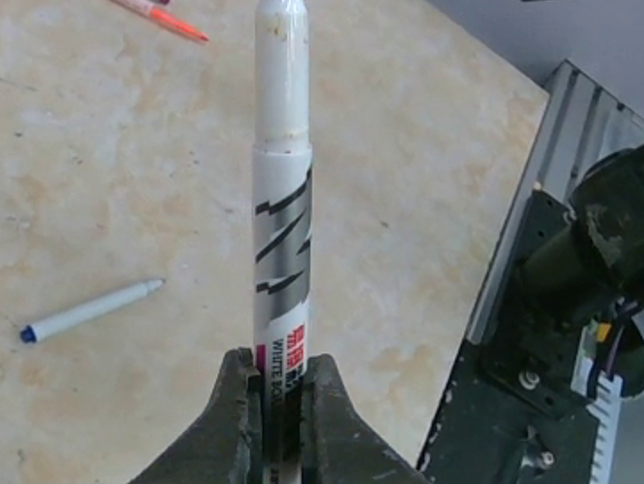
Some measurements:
measured depth of the white pen seen at (279, 175): 4.3 inches.
front-most of the spot at (496, 290), the spot at (91, 224): The spot at (91, 224).
the spot at (500, 111) z-depth: 25.4 inches.
closer to viewer the spot at (391, 472) vs the spot at (248, 259): The spot at (391, 472).
